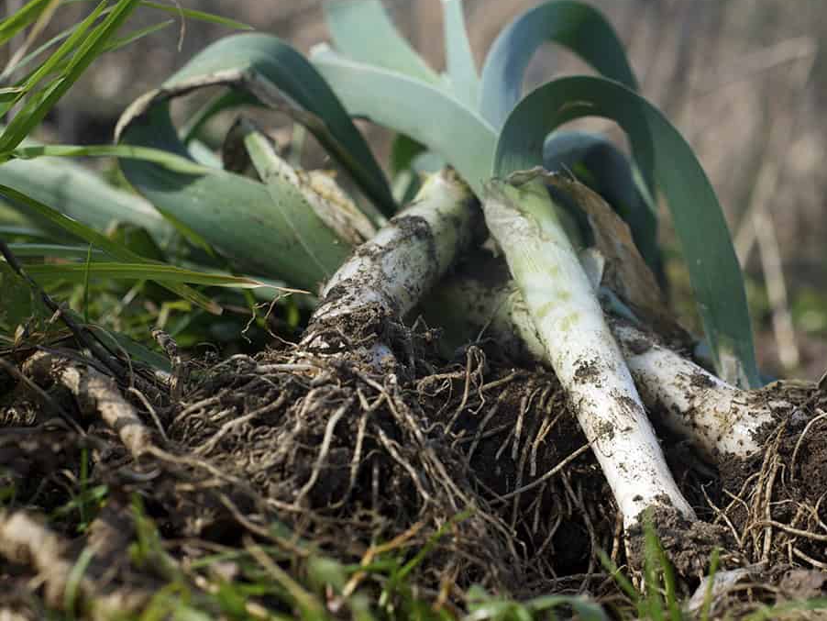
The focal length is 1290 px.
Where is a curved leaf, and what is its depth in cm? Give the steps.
Location: (672, 183)
Endpoints: (555, 83), (758, 382)
Span in the image = √((758 − 555)² + (382 − 83)²) = 361 px
Actual span ≈ 19.2 cm
Distance from the camera = focal length × actual span / span in the image = 1290 × 19.2 / 361 = 68.6 cm
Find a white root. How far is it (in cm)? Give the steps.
Location: (581, 348)
Endpoints: (506, 186), (688, 517)
Span in the image = √((688 − 506)² + (517 − 186)²) = 378 px
Actual span ≈ 17.6 cm
Distance from the camera = focal length × actual span / span in the image = 1290 × 17.6 / 378 = 60.1 cm
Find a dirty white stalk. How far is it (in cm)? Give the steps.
Location: (645, 360)
Endpoints: (435, 288), (763, 429)
Span in the image = √((763 − 435)² + (429 − 288)²) = 357 px
Actual span ≈ 17.3 cm
Distance from the camera = focal length × actual span / span in the image = 1290 × 17.3 / 357 = 62.5 cm
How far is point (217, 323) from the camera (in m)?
0.759
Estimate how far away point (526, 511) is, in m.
0.565
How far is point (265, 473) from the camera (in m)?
0.496
